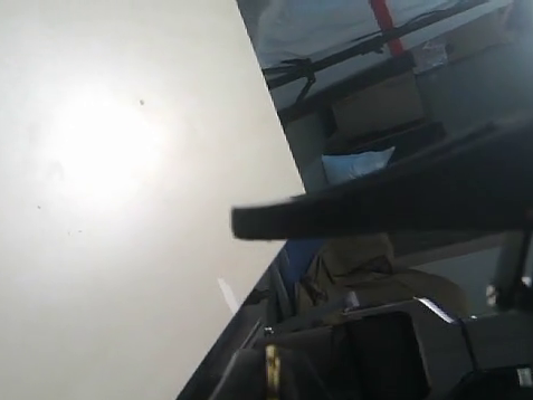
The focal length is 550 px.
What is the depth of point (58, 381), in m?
0.339
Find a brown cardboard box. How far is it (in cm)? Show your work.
Pixel: (387, 105)
Endpoints: (336, 120), (419, 94)
Apparent span = √((419 − 336)² + (120 − 94)²) = 87 px
Real span ≈ 52.3 cm
Depth = focal length × real span ÷ apparent span = 550 × 52.3 ÷ 87 = 330.6 cm
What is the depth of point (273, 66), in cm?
205.0
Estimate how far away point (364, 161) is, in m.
3.372
